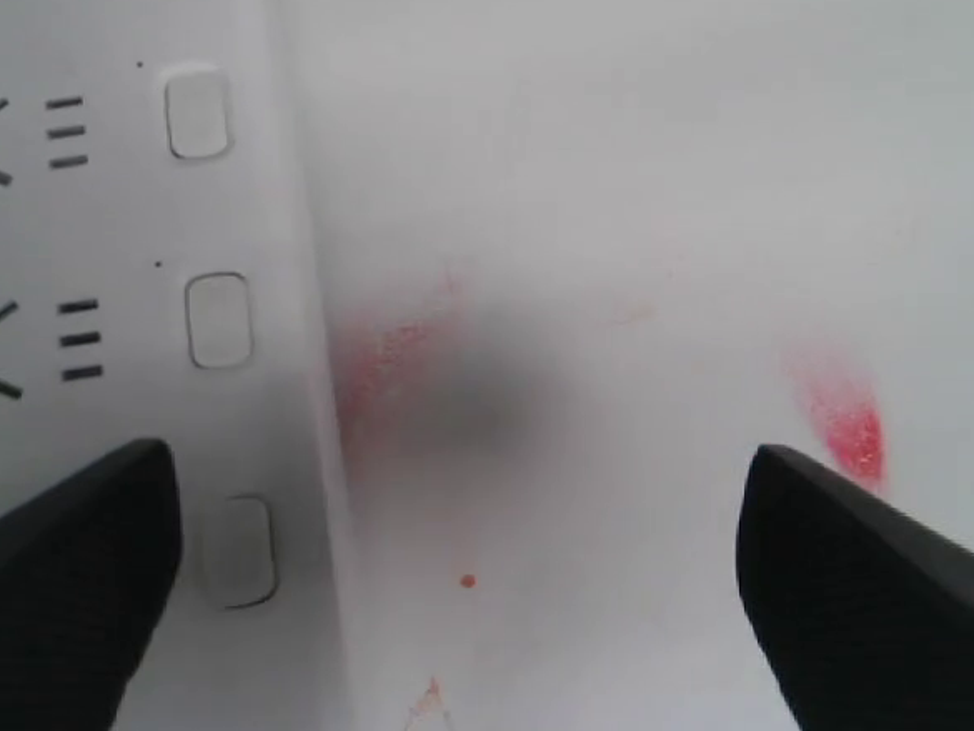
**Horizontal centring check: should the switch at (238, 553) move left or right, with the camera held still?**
Right

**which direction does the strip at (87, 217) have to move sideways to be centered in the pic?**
Right

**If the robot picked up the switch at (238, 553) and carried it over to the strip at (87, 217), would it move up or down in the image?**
Up

